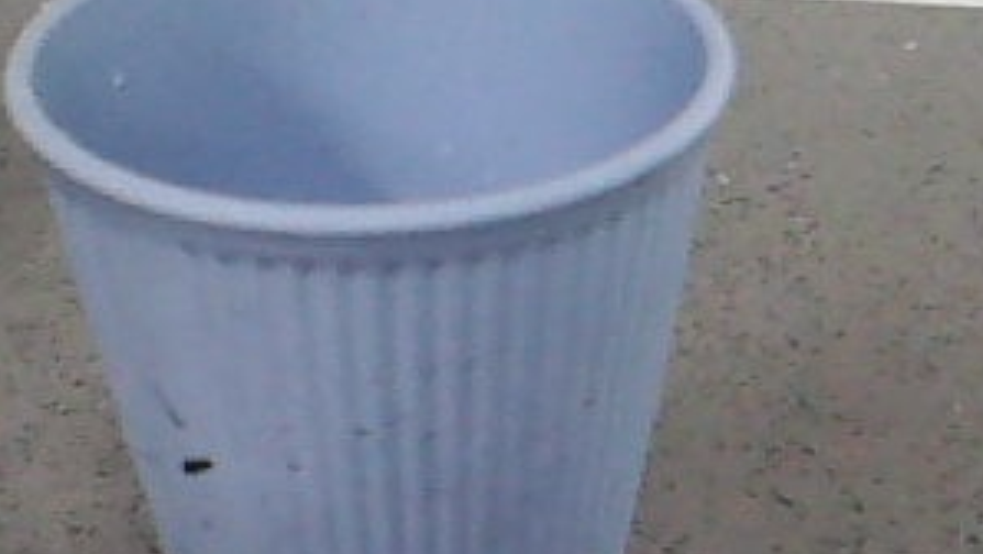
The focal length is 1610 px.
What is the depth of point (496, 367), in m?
0.166
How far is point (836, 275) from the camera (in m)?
0.350
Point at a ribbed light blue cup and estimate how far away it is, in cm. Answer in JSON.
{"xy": [374, 163], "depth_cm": 23.1}
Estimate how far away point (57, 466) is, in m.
0.299
